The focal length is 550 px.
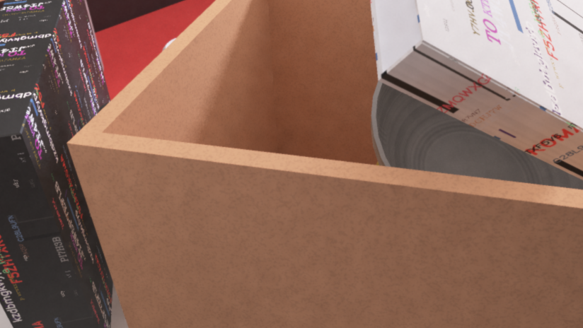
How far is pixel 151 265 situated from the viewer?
0.30m

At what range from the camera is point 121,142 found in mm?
259

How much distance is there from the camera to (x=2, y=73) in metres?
0.36

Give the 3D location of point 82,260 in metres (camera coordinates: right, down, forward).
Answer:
(-0.147, 0.068, 0.385)

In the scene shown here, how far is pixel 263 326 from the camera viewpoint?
306mm

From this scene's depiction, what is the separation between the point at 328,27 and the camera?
500 mm

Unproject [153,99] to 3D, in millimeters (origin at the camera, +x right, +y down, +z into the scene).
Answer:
(-79, -37, 313)

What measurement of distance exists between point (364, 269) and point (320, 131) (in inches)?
12.66

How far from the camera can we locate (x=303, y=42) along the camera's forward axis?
1.692 ft

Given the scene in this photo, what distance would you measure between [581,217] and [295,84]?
36.3 centimetres

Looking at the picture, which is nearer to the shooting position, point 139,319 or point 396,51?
point 396,51

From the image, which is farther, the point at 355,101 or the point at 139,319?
the point at 355,101

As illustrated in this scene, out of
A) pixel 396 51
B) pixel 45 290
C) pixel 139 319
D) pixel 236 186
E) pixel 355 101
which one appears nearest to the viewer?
pixel 396 51

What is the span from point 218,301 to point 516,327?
15.2 centimetres

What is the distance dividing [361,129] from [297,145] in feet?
0.24

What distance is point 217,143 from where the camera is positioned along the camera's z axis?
1.378 feet

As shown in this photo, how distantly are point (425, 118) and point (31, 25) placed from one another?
12.21 inches

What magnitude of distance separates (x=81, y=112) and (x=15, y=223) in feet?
0.52

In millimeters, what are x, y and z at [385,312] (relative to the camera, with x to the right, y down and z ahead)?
(46, 74, 273)

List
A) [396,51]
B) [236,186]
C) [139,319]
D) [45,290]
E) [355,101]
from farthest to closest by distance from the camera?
[355,101] → [45,290] → [139,319] → [236,186] → [396,51]

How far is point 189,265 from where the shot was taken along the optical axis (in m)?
0.29

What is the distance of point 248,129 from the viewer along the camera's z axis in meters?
0.49
